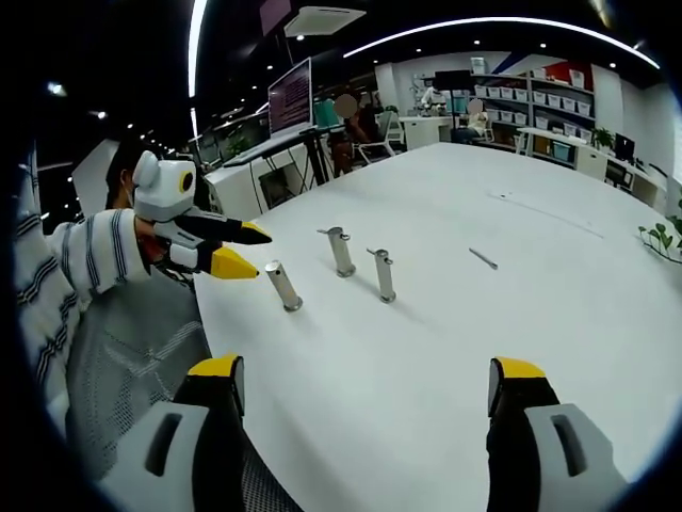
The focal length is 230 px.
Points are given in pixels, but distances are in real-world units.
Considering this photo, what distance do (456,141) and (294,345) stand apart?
3.96 metres

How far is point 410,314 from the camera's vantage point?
231 millimetres

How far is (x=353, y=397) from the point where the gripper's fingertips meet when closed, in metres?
0.07

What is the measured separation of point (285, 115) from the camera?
66.4cm

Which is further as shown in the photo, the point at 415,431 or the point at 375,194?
the point at 375,194

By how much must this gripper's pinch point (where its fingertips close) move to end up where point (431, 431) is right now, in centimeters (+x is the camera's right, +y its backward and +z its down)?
(5.5, -0.6, 7.1)

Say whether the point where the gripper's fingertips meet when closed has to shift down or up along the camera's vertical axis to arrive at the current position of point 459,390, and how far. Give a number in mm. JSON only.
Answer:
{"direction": "down", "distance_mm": 48}

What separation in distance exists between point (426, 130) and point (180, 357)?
3.66m

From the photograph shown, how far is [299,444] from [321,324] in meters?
0.13

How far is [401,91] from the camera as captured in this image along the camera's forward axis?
478.8cm

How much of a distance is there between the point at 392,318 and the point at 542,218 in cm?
36.8

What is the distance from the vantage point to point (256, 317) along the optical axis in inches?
10.56

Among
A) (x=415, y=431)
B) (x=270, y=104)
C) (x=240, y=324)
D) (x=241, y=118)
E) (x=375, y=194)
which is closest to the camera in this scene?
(x=415, y=431)

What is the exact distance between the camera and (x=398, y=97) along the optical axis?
4835mm

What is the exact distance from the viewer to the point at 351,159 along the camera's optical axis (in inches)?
89.57

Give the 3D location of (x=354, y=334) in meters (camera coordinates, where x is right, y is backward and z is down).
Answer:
(-0.001, -0.225, 0.076)

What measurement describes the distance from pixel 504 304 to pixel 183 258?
1.102 feet

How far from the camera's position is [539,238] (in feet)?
0.92

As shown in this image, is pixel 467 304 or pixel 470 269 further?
pixel 470 269

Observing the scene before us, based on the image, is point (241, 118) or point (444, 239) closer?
point (444, 239)

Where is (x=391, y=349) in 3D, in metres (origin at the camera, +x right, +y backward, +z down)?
(0.035, -0.203, 0.084)

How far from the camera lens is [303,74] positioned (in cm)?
50.7

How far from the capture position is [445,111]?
327.6 centimetres

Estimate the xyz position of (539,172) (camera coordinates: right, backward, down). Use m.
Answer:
(0.621, -0.525, -0.298)

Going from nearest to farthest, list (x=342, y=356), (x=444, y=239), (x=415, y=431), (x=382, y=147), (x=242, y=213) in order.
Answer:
(x=415, y=431)
(x=342, y=356)
(x=444, y=239)
(x=242, y=213)
(x=382, y=147)

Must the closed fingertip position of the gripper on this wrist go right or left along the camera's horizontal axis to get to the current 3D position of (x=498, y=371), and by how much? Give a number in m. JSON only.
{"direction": "right", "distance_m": 0.061}

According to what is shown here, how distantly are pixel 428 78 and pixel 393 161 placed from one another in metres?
5.81
